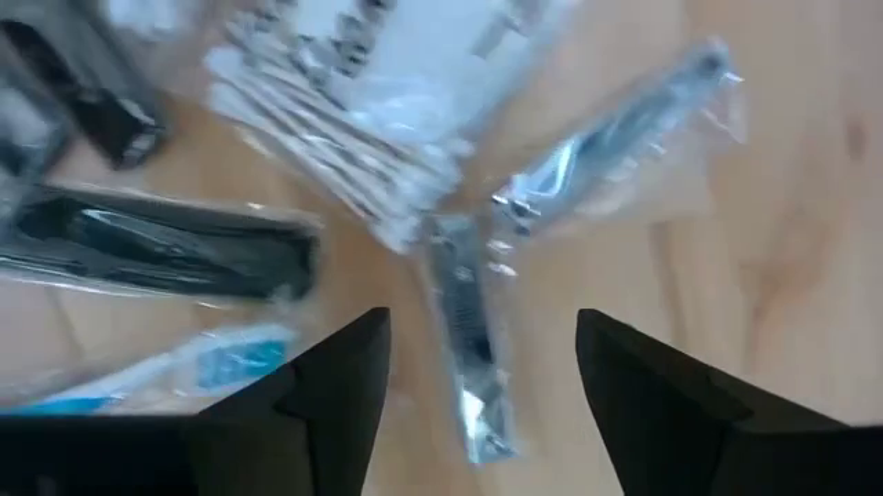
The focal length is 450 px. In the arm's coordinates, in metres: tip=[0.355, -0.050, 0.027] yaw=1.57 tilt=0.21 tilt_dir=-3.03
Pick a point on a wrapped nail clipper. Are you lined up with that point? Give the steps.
Wrapped nail clipper: at (464, 338)
Where the gripper would land: (476, 290)
Error right in the picture ≈ -0.004 m
Error up in the picture ≈ -0.016 m
Picture right, in the arm's axes = (cos(yaw), sin(yaw)) = (cos(1.57), sin(1.57)) = (0.001, 1.000)
Picture up, in the arm's axes = (-sin(yaw), cos(yaw)) = (-1.000, 0.001)
Move = error right × picture right + error up × picture up = -0.004 × (0.001, 1.000) + (-0.016) × (-1.000, 0.001) = (0.016, -0.004) m
New position = tip + move = (0.355, -0.050) + (0.016, -0.004) = (0.371, -0.054) m
Length of the move = √(0.016² + (-0.004)²) = 0.016 m
Lined up (within 0.02 m)? 0.016 < 0.02, so yes
